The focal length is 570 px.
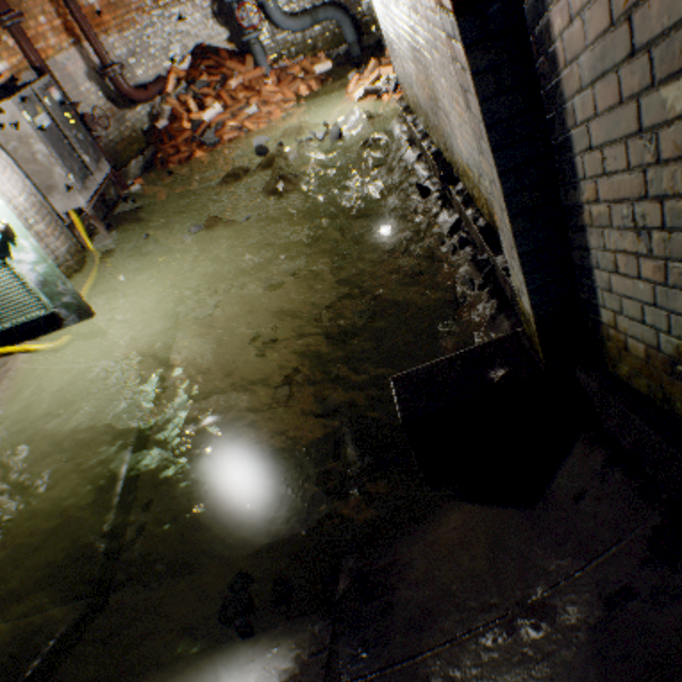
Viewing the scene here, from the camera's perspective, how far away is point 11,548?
424 centimetres

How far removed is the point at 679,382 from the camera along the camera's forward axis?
1.63 m

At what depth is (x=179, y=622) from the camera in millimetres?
3231

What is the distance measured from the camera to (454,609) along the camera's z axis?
6.97ft

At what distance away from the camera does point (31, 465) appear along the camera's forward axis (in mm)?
4824

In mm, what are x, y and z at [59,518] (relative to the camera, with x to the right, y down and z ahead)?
(-1914, 1220, 4347)

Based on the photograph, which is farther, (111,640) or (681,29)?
(111,640)

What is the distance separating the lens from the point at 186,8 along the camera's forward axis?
9.69 metres

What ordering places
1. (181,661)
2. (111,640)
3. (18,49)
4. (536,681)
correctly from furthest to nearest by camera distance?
(18,49)
(111,640)
(181,661)
(536,681)

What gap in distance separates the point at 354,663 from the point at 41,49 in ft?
28.9

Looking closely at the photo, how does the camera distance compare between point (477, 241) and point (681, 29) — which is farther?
point (477, 241)

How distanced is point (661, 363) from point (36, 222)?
666 centimetres

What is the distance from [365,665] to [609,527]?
3.30ft

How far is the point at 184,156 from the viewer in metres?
9.09

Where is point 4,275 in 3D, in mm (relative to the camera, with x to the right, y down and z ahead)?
(-2987, -613, 5591)

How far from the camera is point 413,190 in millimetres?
5647

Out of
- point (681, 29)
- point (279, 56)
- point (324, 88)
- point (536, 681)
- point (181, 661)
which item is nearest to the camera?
point (681, 29)

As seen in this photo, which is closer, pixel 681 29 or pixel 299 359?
pixel 681 29

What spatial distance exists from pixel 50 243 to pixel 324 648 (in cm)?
582

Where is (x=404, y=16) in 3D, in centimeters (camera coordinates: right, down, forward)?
(50, -251, 426)

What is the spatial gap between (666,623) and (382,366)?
2891 mm

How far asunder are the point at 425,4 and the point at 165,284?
441 cm

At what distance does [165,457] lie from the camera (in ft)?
15.2
